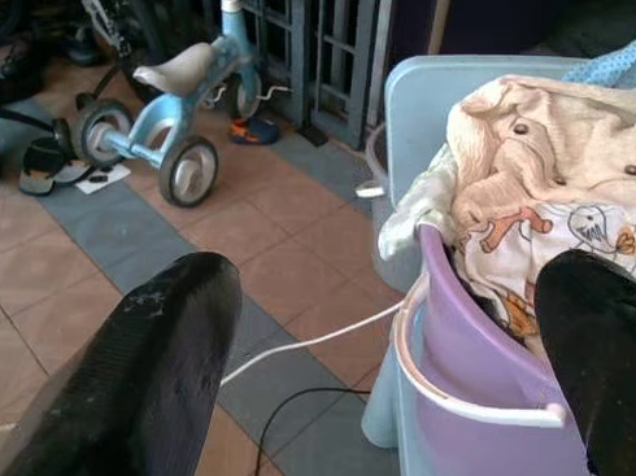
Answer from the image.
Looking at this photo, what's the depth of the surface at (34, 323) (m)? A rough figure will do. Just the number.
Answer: 1.1
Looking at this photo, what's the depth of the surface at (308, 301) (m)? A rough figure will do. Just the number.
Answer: 1.1
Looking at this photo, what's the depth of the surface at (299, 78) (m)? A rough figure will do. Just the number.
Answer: 1.5
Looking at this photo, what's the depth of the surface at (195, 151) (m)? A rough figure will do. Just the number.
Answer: 1.2
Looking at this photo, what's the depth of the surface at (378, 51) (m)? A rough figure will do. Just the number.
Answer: 1.5
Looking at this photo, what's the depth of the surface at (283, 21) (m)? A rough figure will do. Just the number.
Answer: 1.4
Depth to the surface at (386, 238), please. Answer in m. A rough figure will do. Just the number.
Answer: 0.5
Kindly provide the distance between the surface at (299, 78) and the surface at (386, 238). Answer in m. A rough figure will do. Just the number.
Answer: 1.1
